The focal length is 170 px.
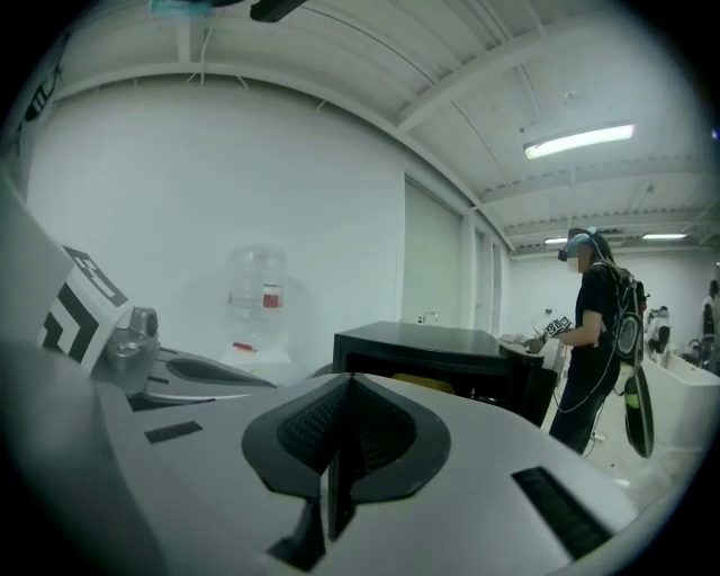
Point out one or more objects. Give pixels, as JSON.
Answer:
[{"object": "container", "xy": [425, 385]}]

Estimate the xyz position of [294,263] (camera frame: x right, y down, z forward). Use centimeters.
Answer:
(-39.0, -14.7, 98.0)

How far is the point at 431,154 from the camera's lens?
4.846ft

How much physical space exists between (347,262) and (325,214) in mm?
366

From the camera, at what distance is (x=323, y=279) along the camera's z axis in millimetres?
1085

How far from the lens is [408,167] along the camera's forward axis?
1.594 meters

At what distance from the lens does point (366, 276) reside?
1271 millimetres

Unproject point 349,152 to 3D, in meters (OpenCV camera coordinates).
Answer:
(-0.079, -1.130, 1.189)

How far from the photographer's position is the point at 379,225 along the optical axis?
4.418 ft

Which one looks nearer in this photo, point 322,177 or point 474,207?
point 322,177

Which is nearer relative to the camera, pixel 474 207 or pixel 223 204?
pixel 223 204

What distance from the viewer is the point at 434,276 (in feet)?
6.635

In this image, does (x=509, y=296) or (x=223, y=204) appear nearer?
(x=223, y=204)

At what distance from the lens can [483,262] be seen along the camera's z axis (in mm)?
2979

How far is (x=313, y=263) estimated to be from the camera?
104.7cm

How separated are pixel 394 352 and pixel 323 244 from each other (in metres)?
0.930

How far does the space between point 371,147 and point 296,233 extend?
114.5cm

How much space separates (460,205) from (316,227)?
2.344 m
